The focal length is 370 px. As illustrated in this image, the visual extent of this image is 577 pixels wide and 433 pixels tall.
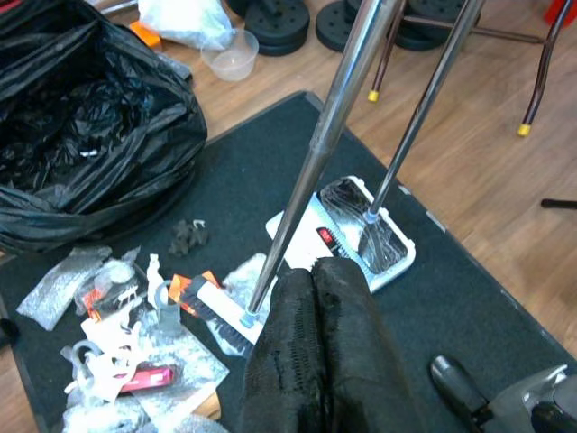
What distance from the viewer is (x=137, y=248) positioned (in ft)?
2.72

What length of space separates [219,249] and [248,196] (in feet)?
0.49

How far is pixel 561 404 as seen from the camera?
0.40 meters

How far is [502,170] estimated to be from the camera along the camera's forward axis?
919 mm

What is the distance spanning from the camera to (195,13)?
104.7 cm

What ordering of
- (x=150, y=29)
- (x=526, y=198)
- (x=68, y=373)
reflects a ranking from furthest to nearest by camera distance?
(x=150, y=29) → (x=526, y=198) → (x=68, y=373)

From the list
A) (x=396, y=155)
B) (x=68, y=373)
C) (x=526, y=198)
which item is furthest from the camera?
(x=526, y=198)

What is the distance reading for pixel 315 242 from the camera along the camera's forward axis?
823 millimetres

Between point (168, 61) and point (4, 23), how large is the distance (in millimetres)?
388

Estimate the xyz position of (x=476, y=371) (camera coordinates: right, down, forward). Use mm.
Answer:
(359, 303, 704)

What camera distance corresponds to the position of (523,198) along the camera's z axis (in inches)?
34.76

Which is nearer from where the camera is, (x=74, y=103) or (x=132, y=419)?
(x=132, y=419)

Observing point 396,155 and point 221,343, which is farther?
point 221,343

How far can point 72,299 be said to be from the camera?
0.78 meters

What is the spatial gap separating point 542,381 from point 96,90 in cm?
103.0

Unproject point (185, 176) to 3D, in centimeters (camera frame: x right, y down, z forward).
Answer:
(-25.0, -9.2, 85.4)

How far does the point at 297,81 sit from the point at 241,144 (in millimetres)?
269

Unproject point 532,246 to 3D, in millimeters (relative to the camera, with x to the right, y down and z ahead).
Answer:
(549, 72, 827)

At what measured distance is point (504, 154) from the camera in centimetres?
93.9

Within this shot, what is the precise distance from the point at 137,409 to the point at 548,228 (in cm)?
95.9

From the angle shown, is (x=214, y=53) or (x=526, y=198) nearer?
(x=526, y=198)

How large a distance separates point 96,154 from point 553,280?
3.498ft

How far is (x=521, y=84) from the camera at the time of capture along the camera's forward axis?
1039mm
